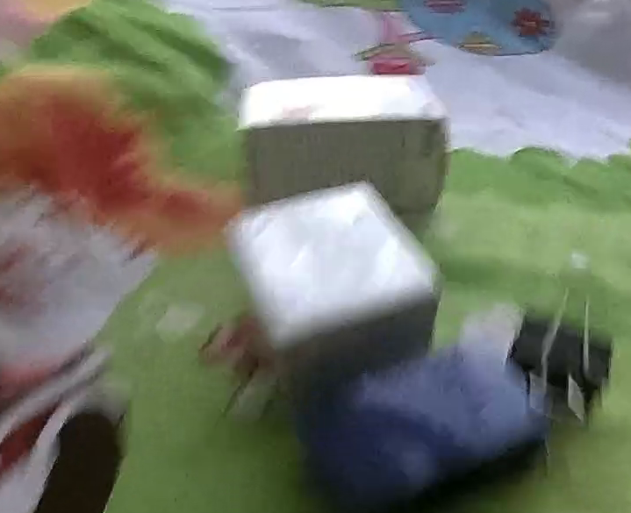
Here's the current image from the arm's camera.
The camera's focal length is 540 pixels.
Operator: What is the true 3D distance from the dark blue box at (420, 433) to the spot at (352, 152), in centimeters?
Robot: 11.0 centimeters
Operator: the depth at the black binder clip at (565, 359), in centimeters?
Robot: 12.0 centimeters
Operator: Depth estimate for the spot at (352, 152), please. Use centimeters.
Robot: 18.6 centimeters
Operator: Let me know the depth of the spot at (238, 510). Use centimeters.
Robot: 11.6 centimeters
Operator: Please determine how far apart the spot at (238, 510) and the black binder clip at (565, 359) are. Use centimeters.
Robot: 8.8 centimeters
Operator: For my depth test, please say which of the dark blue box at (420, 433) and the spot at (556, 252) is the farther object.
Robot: The spot at (556, 252)
